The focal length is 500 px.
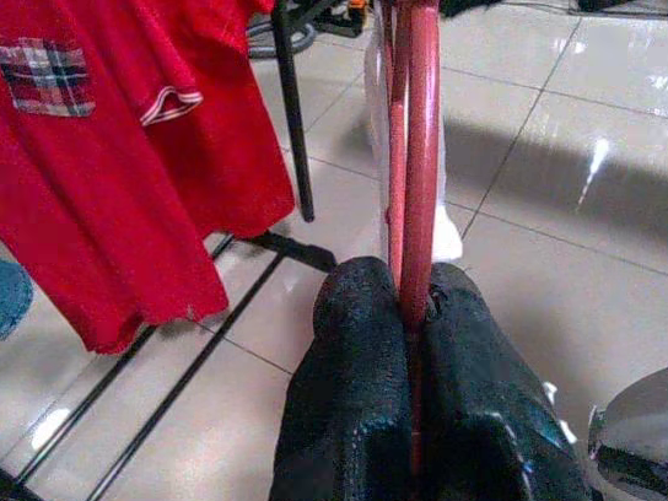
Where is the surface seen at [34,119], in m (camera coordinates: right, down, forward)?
(-0.341, -0.150, 0.587)

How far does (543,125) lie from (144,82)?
1.066m

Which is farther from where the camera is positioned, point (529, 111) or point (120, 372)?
point (529, 111)

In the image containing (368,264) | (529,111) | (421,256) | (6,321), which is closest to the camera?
(421,256)

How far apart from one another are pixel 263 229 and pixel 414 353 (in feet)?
2.922

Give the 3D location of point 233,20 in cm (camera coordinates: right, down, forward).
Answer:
(-12.7, -29.6, 64.3)

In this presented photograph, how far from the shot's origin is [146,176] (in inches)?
26.64

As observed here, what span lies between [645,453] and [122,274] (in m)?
0.708

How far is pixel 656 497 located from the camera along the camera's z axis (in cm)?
55.2

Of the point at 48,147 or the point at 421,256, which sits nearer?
the point at 421,256

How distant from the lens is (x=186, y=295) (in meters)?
0.830

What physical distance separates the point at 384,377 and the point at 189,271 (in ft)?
2.558

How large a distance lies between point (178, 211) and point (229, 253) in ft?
1.331

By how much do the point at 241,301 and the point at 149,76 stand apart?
1.811 ft

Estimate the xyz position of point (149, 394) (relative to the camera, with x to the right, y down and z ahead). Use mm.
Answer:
(-340, 267, 949)

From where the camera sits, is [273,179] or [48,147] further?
[273,179]

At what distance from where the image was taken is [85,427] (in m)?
0.931

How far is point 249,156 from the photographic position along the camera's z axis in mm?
829

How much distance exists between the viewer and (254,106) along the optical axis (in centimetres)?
77.5

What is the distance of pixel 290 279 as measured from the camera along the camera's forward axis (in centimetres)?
107.0

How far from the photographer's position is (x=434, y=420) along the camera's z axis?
63 mm

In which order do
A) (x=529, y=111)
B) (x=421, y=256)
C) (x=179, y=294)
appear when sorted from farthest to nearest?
(x=529, y=111)
(x=179, y=294)
(x=421, y=256)

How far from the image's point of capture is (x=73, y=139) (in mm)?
612
